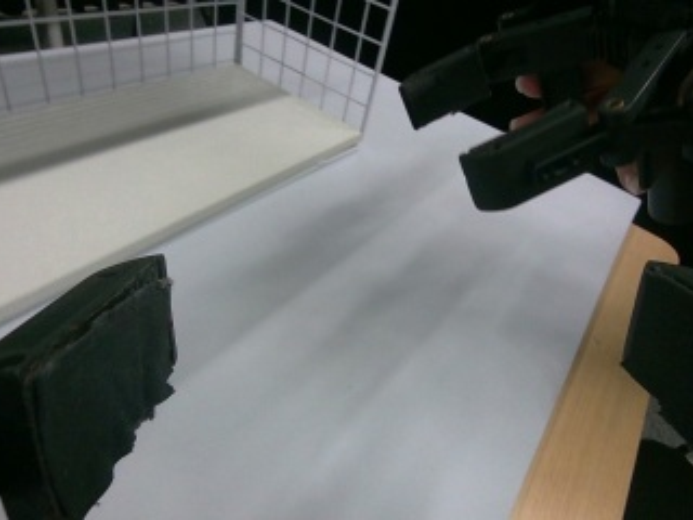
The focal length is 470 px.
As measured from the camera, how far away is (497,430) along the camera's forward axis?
0.776ft

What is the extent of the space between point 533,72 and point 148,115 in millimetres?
275

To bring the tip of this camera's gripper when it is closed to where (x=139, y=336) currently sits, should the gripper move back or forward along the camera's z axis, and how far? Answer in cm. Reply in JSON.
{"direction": "back", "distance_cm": 3.8}

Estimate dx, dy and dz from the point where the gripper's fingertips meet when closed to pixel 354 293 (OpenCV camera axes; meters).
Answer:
(-0.007, 0.013, 0.171)

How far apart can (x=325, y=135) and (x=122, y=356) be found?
1.119 ft

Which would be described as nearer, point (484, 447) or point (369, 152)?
point (484, 447)

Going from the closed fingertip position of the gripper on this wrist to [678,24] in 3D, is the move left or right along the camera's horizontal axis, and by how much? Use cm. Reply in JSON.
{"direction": "right", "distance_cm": 10.1}

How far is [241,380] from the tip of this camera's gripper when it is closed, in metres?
0.138

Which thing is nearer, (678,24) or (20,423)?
(20,423)

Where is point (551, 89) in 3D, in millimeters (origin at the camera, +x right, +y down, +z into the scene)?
(93, -77, 210)

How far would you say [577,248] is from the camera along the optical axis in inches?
14.82

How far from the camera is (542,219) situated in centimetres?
39.6

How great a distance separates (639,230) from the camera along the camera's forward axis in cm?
43.6

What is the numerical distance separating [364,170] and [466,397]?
0.693 ft

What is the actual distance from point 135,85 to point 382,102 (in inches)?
9.50

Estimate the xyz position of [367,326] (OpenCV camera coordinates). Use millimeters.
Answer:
(12, 38, 268)

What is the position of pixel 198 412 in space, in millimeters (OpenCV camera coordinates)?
(-66, 68, 209)

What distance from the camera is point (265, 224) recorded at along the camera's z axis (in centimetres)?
31.2

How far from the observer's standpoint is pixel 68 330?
6.4cm

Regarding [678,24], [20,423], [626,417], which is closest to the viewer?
[20,423]

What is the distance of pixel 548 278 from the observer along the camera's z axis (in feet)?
1.113

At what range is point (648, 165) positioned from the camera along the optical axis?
16.5cm

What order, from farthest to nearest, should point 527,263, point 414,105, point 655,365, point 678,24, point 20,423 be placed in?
1. point 527,263
2. point 414,105
3. point 678,24
4. point 655,365
5. point 20,423

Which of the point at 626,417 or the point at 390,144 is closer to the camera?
the point at 626,417

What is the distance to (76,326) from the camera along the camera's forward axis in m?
0.065

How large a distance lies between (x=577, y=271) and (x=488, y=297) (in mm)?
94

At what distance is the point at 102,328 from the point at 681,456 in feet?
1.164
